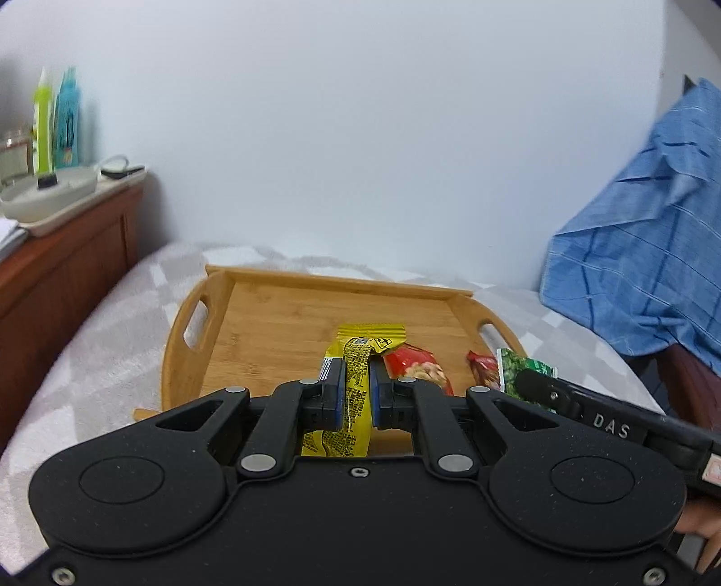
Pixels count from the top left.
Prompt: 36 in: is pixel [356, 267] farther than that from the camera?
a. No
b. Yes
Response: a

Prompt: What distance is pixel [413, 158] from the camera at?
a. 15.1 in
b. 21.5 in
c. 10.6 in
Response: b

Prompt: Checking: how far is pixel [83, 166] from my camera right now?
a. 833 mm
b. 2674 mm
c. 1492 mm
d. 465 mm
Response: d

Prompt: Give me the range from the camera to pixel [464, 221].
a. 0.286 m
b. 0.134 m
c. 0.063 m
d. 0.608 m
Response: d

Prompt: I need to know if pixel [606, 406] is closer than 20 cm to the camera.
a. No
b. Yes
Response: b

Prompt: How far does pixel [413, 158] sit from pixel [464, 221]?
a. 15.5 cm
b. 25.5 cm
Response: a

